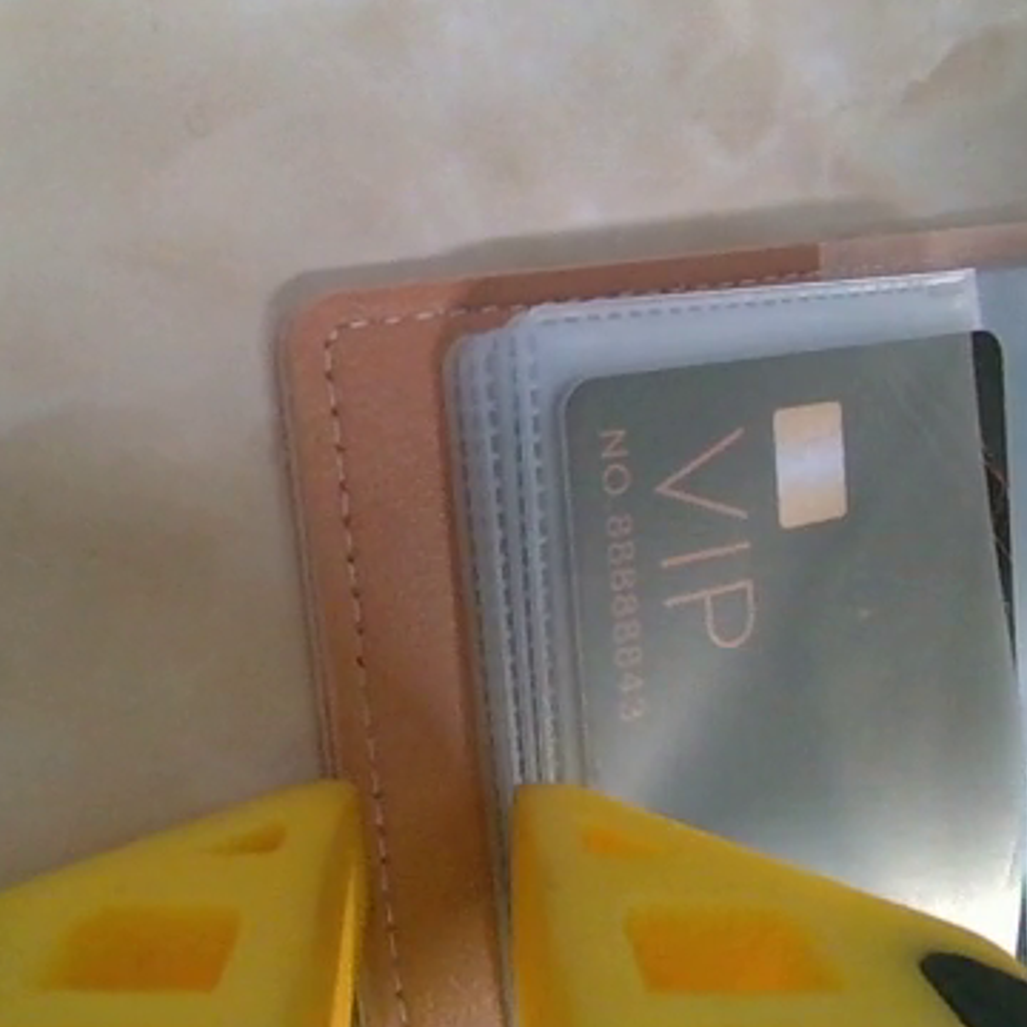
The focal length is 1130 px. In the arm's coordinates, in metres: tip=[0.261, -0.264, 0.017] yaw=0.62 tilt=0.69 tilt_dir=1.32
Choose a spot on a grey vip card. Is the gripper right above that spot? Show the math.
Grey vip card: pixel (791, 626)
Going straight down, the gripper lands at: (430, 838)
Error right in the image ≈ 0.035 m
Error up in the image ≈ 0.016 m
Image right, in the arm's axes = (cos(yaw), sin(yaw)) = (cos(0.62), sin(0.62)) = (0.814, 0.581)
Image up, in the arm's axes = (-sin(yaw), cos(yaw)) = (-0.581, 0.814)
Move = error right × image right + error up × image up = 0.035 × (0.814, 0.581) + 0.016 × (-0.581, 0.814) = (0.019, 0.033) m
Goal = tip + move = (0.261, -0.264) + (0.019, 0.033) = (0.280, -0.231) m
Length of the move = √(0.019² + 0.033²) = 0.038 m
Lined up (within 0.02 m)? 0.038 ≥ 0.02, so no
